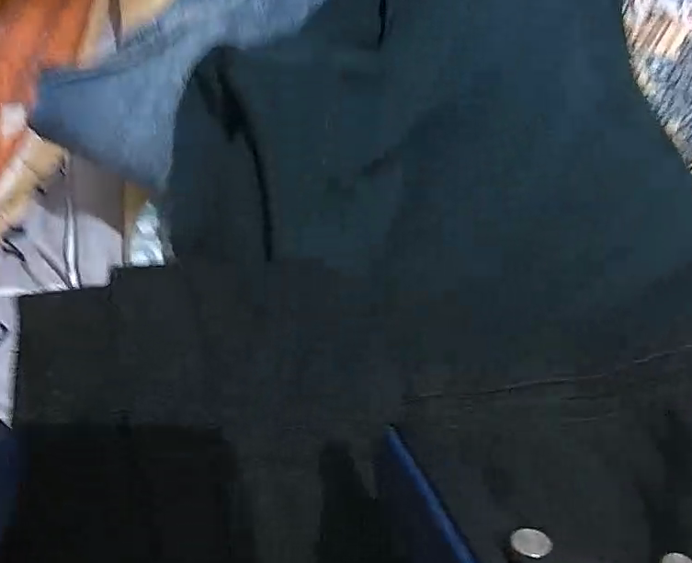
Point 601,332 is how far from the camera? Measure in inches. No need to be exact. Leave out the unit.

8

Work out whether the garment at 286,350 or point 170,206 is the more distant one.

point 170,206

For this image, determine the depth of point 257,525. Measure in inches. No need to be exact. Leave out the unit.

5

